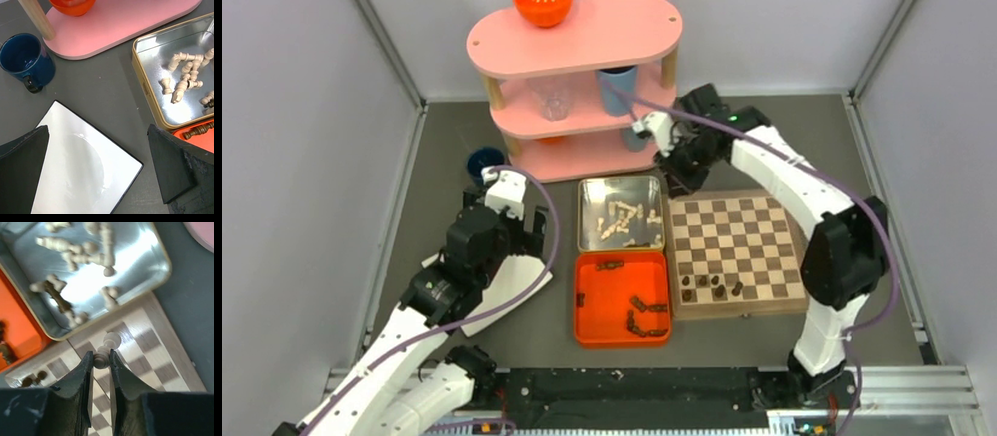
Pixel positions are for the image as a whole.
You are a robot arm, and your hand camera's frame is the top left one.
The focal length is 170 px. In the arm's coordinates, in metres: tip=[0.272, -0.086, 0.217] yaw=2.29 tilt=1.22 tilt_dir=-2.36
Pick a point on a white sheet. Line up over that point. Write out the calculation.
White sheet: at (81, 174)
Going straight down, the gripper lands at: (113, 150)
Error right in the picture ≈ -0.060 m
Error up in the picture ≈ -0.041 m
Picture right, in the arm's axes = (cos(yaw), sin(yaw)) = (cos(2.29), sin(2.29)) = (-0.659, 0.752)
Picture up, in the arm's axes = (-sin(yaw), cos(yaw)) = (-0.752, -0.659)
Move = error right * picture right + error up * picture up = -0.060 * (-0.659, 0.752) + (-0.041) * (-0.752, -0.659) = (0.070, -0.018) m
Goal = tip + move = (0.272, -0.086) + (0.070, -0.018) = (0.342, -0.104) m
Length of the move = sqrt(0.070^2 + (-0.018)^2) = 0.072 m
Lined up before the move (within 0.02 m)? 0.072 >= 0.02, so no
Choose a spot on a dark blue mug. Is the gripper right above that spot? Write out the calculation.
Dark blue mug: at (25, 58)
Going straight down, the gripper lands at: (113, 150)
Error right in the picture ≈ -0.190 m
Error up in the picture ≈ 0.201 m
Picture right, in the arm's axes = (cos(yaw), sin(yaw)) = (cos(2.29), sin(2.29)) = (-0.659, 0.752)
Picture up, in the arm's axes = (-sin(yaw), cos(yaw)) = (-0.752, -0.659)
Move = error right * picture right + error up * picture up = -0.190 * (-0.659, 0.752) + 0.201 * (-0.752, -0.659) = (-0.026, -0.275) m
Goal = tip + move = (0.272, -0.086) + (-0.026, -0.275) = (0.246, -0.361) m
Length of the move = sqrt((-0.026)^2 + (-0.275)^2) = 0.276 m
Lined up (within 0.02 m)? 0.276 >= 0.02, so no
